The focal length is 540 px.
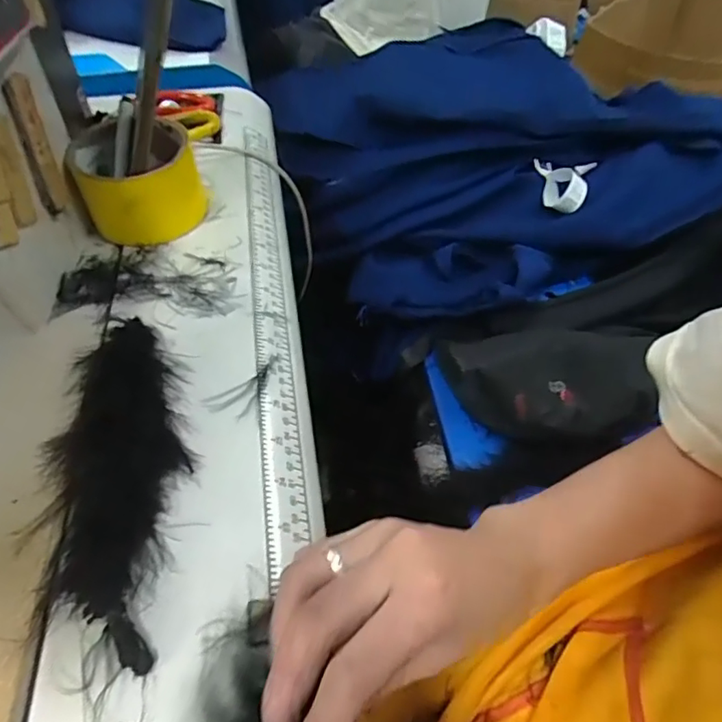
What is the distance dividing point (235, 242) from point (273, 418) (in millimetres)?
160

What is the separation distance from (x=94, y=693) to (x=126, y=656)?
1.6 cm

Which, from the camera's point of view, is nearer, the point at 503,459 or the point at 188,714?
the point at 188,714

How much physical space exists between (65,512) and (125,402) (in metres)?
0.06

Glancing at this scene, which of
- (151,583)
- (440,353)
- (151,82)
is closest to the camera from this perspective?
(151,583)

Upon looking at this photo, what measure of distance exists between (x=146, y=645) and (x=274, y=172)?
411mm

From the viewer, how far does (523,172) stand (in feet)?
2.69

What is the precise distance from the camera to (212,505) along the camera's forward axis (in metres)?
0.27

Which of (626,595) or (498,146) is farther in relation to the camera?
(498,146)

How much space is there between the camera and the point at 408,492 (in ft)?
3.66

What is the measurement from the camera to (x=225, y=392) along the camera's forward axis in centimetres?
31.1

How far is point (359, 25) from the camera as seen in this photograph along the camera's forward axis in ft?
3.21

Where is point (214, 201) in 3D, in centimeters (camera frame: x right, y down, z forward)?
(-11.8, -12.7, 43.4)

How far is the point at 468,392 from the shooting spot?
0.63 metres

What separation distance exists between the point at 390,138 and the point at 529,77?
0.31 metres

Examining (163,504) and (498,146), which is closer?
(163,504)

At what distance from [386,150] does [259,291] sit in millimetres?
521

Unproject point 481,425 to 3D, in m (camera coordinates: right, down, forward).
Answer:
(0.143, 0.076, 0.642)

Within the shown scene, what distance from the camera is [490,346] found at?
65.7cm

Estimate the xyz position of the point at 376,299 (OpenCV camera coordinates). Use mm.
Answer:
(21, -85, 755)

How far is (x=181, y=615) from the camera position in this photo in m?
0.23

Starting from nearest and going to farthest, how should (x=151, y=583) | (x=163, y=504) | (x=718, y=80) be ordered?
(x=151, y=583) → (x=163, y=504) → (x=718, y=80)

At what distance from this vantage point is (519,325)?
68.2cm
